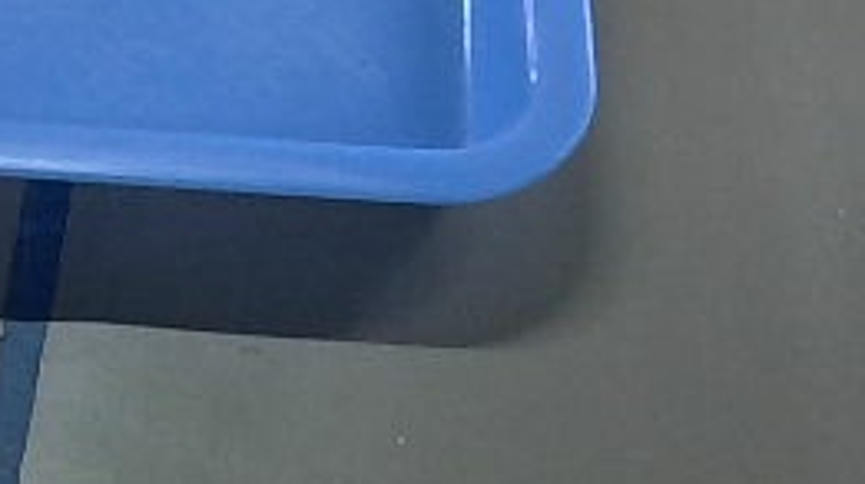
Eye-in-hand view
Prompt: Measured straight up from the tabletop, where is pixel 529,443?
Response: Around 0.000 meters.

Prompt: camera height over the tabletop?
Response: Around 0.277 meters.

